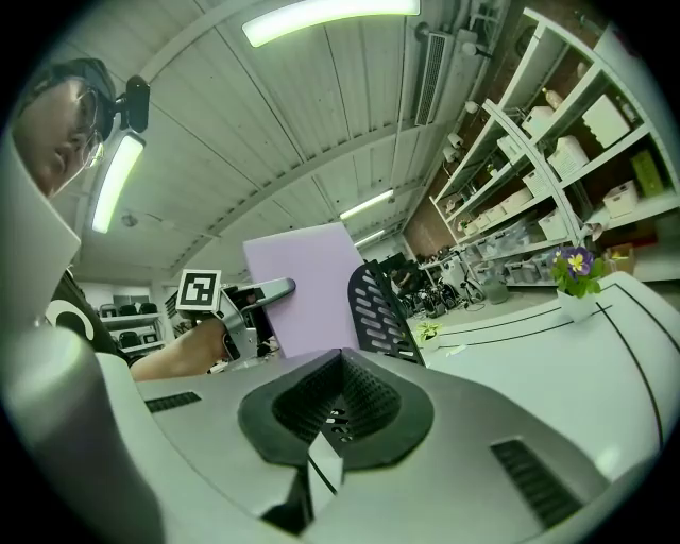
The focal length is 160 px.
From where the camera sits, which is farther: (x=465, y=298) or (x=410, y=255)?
(x=410, y=255)

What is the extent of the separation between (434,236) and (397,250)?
1.42m

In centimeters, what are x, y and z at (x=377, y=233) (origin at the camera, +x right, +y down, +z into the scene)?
(121.8, -126.9, 531.1)

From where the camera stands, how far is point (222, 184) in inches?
66.33

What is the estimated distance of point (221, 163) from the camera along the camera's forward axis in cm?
141.3

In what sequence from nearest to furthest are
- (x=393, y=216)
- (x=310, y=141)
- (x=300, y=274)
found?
(x=300, y=274) < (x=310, y=141) < (x=393, y=216)

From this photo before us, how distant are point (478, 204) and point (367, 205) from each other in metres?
2.14

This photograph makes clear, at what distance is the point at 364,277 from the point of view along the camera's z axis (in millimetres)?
337

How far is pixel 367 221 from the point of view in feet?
16.41

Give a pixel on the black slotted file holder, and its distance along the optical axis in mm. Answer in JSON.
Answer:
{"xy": [377, 309], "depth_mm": 320}

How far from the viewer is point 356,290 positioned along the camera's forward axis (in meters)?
0.32

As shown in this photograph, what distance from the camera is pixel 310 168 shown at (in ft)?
6.61

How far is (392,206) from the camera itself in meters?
4.74

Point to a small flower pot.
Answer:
[576, 282]

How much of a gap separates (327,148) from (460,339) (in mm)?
2563

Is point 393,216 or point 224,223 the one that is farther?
point 393,216

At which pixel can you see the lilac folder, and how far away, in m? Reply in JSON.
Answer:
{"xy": [309, 282], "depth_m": 0.317}

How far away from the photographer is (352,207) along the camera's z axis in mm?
3203

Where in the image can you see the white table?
(531, 372)

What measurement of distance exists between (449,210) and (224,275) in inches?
218.95

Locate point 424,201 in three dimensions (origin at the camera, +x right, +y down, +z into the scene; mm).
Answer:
(2450, -2055, 4242)
